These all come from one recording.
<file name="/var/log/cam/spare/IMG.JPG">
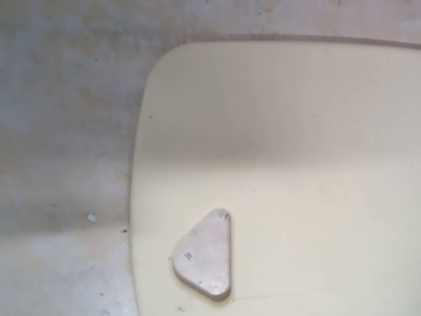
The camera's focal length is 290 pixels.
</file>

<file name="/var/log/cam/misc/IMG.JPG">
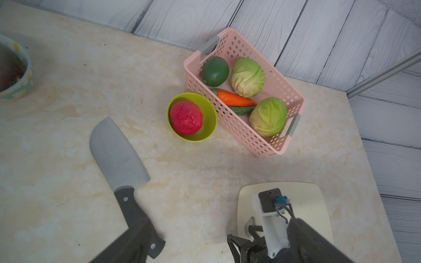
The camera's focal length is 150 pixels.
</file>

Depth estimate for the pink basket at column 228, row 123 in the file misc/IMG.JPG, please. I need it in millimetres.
364 mm
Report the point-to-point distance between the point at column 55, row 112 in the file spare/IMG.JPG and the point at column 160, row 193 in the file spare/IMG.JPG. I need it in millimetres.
48 mm
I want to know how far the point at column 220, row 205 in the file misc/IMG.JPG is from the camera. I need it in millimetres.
334 mm
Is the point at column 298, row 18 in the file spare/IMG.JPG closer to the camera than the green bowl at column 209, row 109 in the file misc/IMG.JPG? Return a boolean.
True
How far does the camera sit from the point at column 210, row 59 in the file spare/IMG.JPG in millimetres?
129 mm
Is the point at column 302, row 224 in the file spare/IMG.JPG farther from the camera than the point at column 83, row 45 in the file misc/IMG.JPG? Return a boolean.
False
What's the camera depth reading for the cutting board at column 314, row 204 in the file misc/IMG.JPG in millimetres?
424 mm
